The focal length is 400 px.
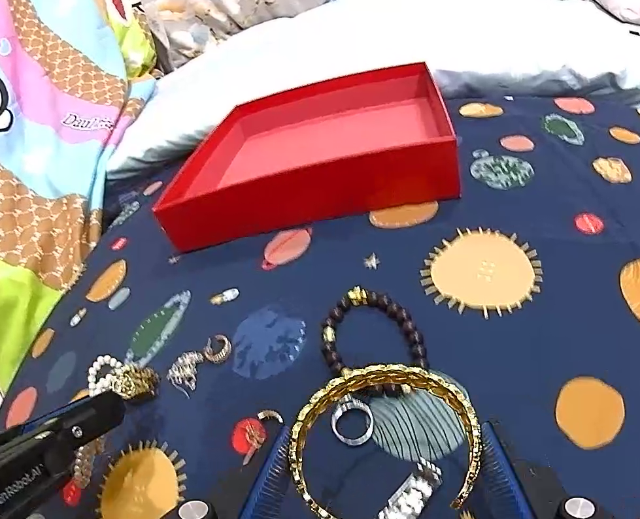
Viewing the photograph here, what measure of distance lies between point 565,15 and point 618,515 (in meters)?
0.995

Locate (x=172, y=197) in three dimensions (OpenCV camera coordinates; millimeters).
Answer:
(-131, -58, 341)

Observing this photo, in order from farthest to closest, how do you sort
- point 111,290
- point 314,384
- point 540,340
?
point 111,290, point 314,384, point 540,340

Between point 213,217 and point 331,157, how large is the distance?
0.138 meters

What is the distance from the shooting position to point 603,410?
137 millimetres

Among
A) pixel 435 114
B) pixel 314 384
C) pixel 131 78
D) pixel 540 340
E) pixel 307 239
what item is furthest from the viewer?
pixel 131 78

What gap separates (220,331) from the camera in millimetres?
254

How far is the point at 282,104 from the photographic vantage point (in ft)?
1.577

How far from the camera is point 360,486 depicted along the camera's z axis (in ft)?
0.502

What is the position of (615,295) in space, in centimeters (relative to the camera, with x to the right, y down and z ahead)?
(16.0, 1.4, 17.9)

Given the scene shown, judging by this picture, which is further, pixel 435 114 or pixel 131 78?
pixel 131 78

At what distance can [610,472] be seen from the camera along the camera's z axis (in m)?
0.117

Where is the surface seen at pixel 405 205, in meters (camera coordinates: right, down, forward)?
(0.061, -0.040, 0.289)

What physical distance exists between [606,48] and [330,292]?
585mm

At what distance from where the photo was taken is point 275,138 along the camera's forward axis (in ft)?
1.551

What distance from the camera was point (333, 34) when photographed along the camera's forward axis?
78.8 cm

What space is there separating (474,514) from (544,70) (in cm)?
48.3

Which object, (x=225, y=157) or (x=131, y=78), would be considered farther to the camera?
(x=131, y=78)

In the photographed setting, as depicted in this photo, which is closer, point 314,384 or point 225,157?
point 314,384

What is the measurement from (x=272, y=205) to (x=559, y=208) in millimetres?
205

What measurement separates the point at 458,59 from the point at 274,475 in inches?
20.32

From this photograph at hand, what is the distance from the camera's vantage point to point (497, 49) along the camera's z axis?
47.7 cm

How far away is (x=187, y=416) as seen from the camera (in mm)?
212
